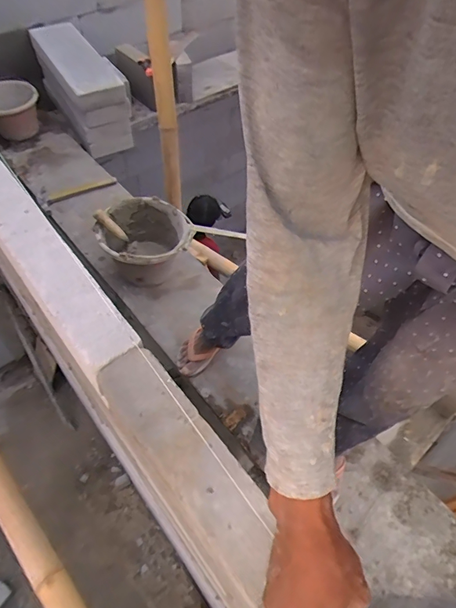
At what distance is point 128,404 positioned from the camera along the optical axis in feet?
1.624

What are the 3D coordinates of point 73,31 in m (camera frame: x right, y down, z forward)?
(-0.744, -1.319, 1.993)

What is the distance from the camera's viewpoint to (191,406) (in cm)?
49.7

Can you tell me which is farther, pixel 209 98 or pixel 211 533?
pixel 209 98

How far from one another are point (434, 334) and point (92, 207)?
1471 millimetres

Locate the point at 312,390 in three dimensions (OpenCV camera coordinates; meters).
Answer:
(0.067, 0.068, 0.324)

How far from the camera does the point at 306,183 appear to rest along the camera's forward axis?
27.9cm

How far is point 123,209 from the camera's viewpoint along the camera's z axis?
1389 millimetres

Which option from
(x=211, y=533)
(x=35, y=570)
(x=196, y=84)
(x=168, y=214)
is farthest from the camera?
(x=196, y=84)

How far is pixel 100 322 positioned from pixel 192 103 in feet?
6.730

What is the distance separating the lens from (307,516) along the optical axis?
0.320m

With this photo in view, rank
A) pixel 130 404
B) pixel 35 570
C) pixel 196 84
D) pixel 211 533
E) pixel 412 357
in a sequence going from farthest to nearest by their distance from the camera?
pixel 196 84 > pixel 35 570 > pixel 412 357 > pixel 130 404 > pixel 211 533

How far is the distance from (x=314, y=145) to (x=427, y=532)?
112.8 centimetres

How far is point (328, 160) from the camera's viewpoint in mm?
268

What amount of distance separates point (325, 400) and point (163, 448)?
0.216 metres

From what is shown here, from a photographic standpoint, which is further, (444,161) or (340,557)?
(340,557)

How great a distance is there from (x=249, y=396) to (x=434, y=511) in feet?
1.854

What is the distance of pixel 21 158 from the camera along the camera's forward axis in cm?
182.6

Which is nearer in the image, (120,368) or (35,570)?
(120,368)

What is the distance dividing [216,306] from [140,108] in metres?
1.663

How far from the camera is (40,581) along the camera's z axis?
1049 millimetres

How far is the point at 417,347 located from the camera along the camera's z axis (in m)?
0.616

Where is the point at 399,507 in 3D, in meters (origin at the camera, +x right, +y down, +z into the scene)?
(0.449, 0.532, 1.080)
